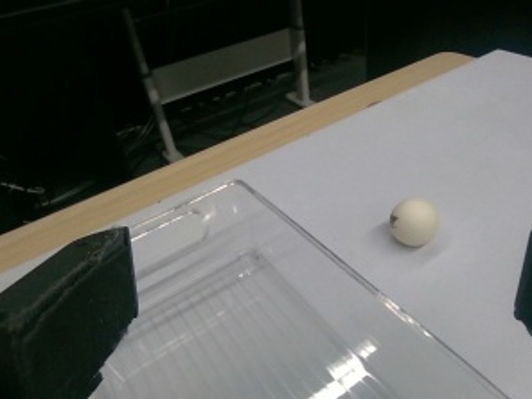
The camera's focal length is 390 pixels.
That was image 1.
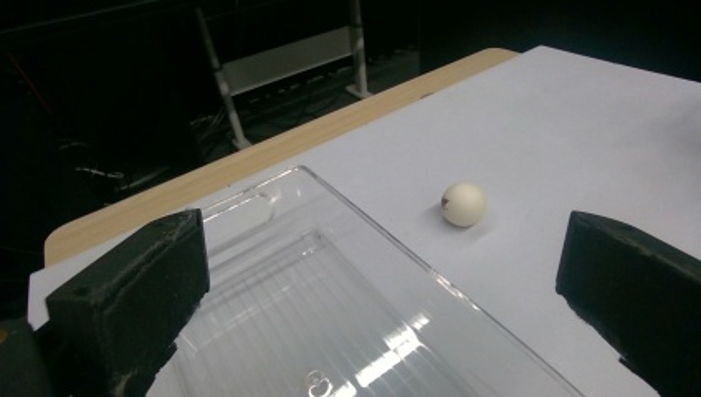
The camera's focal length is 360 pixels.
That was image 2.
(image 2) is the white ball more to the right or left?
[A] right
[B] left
A
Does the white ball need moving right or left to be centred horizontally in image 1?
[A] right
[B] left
B
